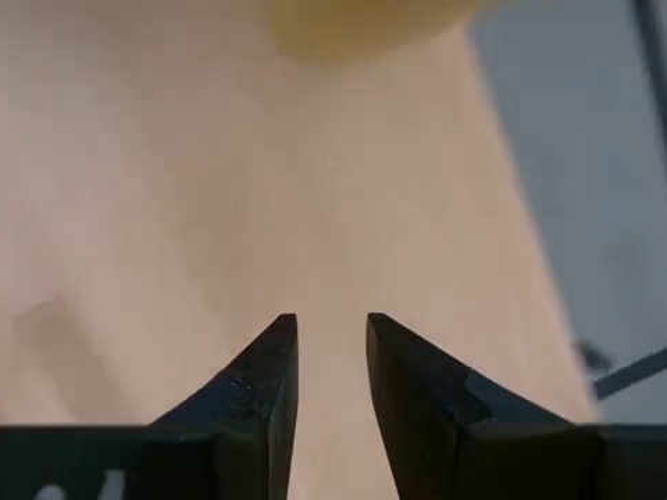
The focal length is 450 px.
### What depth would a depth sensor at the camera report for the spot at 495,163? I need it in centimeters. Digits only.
38.3

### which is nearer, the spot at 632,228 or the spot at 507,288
spot at 507,288

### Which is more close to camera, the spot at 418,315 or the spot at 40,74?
spot at 40,74

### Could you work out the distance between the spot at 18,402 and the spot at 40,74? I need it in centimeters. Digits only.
23.6

